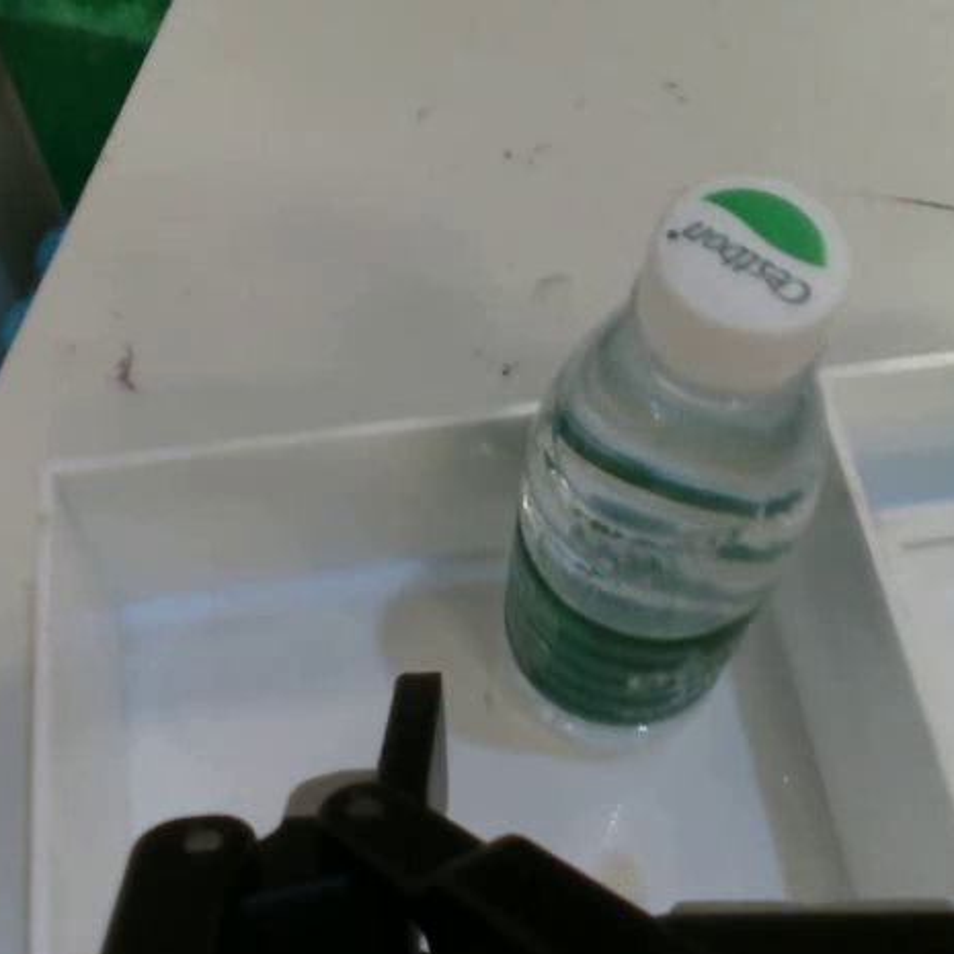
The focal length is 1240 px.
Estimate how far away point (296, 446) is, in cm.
30.2
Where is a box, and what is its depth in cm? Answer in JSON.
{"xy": [76, 678], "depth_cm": 29.4}
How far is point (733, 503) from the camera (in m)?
0.233
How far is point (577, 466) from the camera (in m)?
0.237
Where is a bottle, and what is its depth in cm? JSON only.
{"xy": [661, 557], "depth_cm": 24.2}
